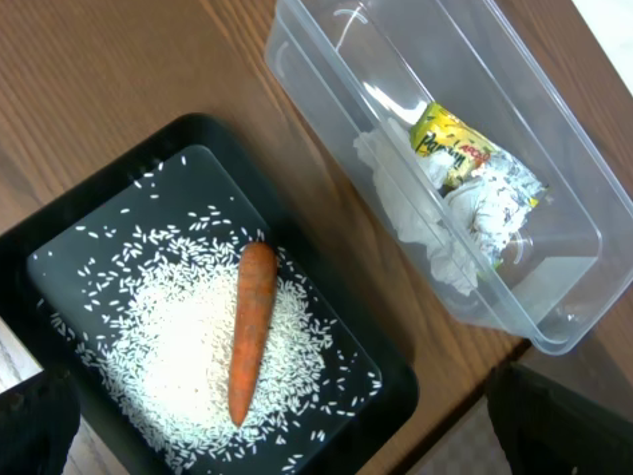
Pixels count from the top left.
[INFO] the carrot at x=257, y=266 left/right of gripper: left
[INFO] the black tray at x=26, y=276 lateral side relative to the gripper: left
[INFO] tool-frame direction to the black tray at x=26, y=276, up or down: down
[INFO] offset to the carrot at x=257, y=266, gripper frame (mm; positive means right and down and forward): (-15, 85, 198)
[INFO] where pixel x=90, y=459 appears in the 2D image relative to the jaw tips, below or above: below
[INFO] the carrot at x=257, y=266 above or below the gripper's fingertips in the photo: above
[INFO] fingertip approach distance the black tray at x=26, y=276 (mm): 183
